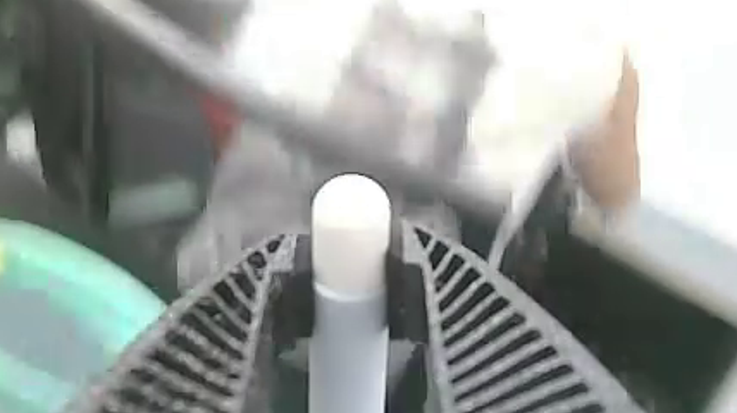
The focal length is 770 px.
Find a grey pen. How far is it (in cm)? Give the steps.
Position in the image: (348, 363)
Edges: (308, 355), (388, 356)
Span in the image = sqrt((388 - 308)**2 + (356 - 355)**2) = 80 px
Physical span ~ 1.4 cm
Distance from the camera = focal length * physical span / span in the image = 770 * 1.4 / 80 = 13.5 cm
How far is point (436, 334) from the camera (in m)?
0.102
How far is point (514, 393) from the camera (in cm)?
9.1
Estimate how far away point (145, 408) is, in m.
0.088
